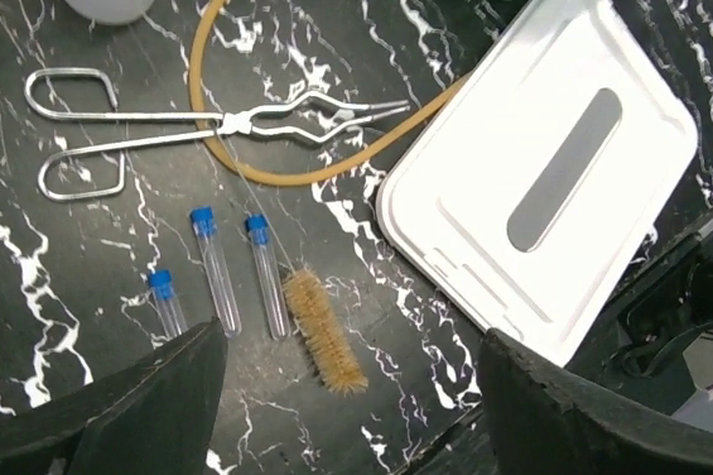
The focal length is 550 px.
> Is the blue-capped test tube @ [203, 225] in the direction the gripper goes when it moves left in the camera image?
Yes.
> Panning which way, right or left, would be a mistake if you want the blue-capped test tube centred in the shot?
Right.
